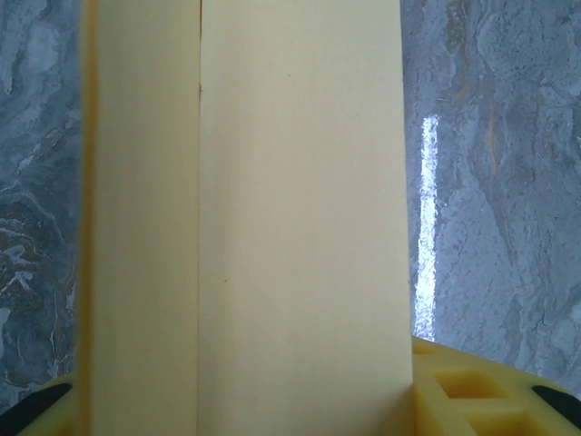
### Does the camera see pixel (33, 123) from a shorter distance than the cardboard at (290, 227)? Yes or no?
no

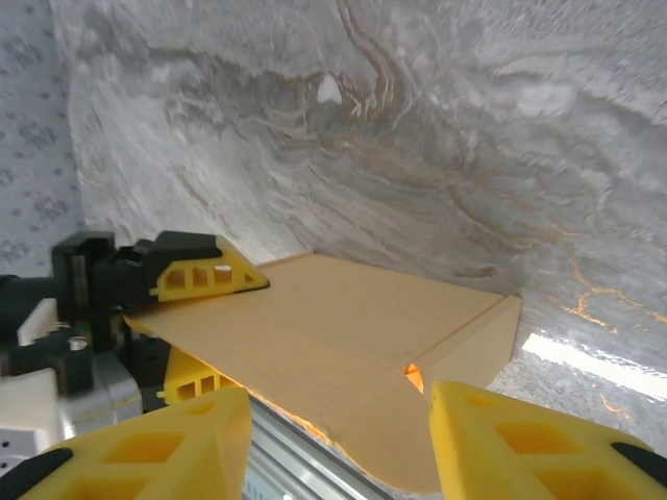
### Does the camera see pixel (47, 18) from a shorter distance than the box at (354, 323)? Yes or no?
no

